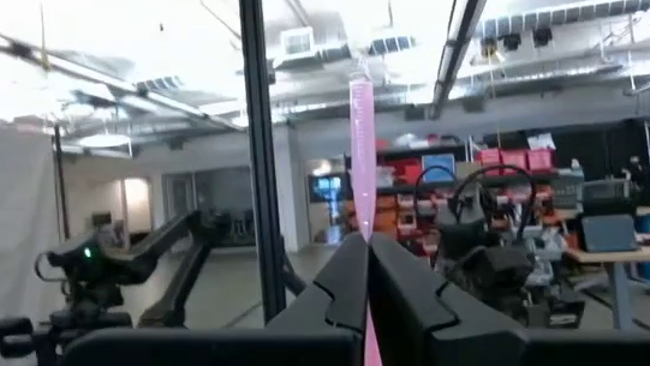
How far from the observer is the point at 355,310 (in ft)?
0.208

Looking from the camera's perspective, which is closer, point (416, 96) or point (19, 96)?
point (19, 96)

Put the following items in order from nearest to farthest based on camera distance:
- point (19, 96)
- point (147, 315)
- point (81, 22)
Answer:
point (147, 315), point (81, 22), point (19, 96)

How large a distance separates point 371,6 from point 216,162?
2709 millimetres

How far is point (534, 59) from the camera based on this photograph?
4.530 meters

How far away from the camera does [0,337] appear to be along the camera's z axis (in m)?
0.595

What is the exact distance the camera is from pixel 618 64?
4.578m

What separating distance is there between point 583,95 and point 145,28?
511.5cm

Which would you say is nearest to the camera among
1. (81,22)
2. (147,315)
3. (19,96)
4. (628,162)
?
(147,315)

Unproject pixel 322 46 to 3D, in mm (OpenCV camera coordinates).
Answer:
(-29, -1507, 4266)

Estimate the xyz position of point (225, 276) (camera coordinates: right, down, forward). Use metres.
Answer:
(-1.377, 1.291, 5.345)

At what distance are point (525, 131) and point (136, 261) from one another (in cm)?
515.6

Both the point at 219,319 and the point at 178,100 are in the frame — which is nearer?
the point at 219,319

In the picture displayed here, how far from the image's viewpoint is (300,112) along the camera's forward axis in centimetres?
532.0

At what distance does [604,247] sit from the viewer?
2150 millimetres

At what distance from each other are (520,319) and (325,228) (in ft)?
15.353

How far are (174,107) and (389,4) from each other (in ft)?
9.776

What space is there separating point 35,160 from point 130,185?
2576 millimetres

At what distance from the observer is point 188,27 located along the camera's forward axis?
3.639 metres

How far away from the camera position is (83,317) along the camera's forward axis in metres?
0.622

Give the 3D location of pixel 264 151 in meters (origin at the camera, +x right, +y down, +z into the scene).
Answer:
(-0.117, -0.061, 0.757)

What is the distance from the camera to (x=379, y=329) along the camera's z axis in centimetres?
8.9
